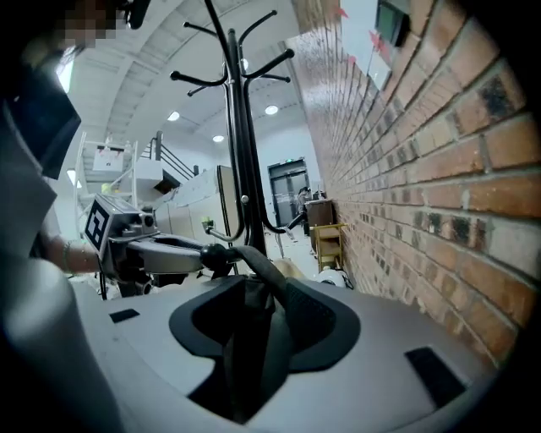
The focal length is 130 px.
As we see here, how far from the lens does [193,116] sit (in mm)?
3182

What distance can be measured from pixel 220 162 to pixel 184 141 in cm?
151.6

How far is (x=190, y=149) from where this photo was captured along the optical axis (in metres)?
3.548

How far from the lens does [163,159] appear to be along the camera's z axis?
97.87 inches

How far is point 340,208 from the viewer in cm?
142.7

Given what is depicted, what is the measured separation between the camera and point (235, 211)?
1.745 m

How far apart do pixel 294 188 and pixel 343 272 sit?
368.1 centimetres

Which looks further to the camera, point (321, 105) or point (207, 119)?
point (207, 119)

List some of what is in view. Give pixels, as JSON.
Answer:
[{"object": "backpack strap", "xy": [259, 260]}]

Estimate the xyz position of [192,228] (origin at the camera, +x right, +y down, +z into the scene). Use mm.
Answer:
(-1240, 219, 1872)

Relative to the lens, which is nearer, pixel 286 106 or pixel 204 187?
pixel 204 187

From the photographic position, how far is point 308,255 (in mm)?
2094

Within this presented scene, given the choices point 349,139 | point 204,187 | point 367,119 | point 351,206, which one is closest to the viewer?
point 367,119

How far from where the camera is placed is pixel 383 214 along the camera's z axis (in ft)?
1.411

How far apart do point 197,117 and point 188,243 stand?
16.611 feet

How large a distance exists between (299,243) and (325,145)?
6.587 ft

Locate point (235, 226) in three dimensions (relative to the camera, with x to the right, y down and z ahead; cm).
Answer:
(-46.6, 15.2, 171.3)

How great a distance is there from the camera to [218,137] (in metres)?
4.105
